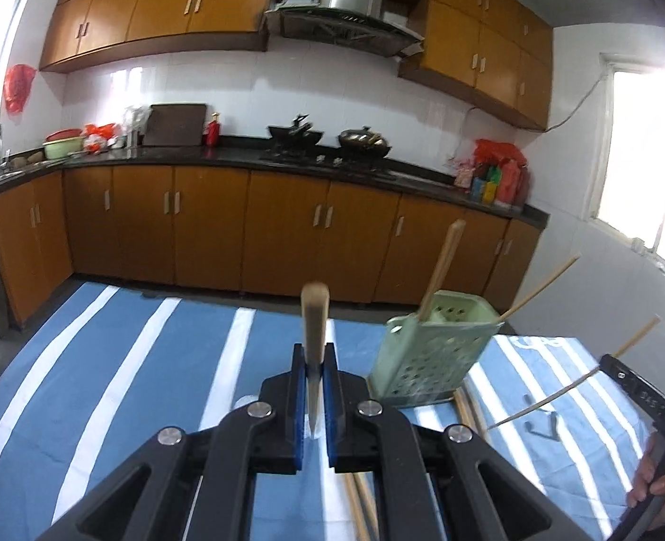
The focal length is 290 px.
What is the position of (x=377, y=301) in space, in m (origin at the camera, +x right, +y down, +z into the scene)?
(0.269, 0.179, 1.700)

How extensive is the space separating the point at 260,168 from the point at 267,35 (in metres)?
0.936

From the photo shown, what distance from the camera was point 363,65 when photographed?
5.136ft

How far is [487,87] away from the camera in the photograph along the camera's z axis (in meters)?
1.377

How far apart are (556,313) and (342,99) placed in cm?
196.6

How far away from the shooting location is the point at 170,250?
1.359 meters

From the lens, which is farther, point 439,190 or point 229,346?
point 439,190

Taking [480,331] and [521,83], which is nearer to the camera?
[480,331]

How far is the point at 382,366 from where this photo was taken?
0.330 meters

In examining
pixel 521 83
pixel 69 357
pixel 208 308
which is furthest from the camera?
pixel 521 83

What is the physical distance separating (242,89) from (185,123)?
42.4cm

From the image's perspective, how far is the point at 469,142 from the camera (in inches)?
74.03

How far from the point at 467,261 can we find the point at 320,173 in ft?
3.367

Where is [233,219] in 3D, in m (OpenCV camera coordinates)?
(-0.482, -0.252, 1.348)

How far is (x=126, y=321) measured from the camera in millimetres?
360

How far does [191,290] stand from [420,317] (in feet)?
5.025

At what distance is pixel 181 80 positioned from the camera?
1.415 meters

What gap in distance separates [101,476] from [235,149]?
1729 mm

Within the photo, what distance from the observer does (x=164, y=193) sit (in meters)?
1.221

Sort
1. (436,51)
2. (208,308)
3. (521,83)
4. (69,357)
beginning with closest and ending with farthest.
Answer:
(69,357), (208,308), (436,51), (521,83)

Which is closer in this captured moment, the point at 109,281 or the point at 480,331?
the point at 480,331

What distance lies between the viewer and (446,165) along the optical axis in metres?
1.937

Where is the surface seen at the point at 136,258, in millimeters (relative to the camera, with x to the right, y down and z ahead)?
(-1075, -74, 1341)
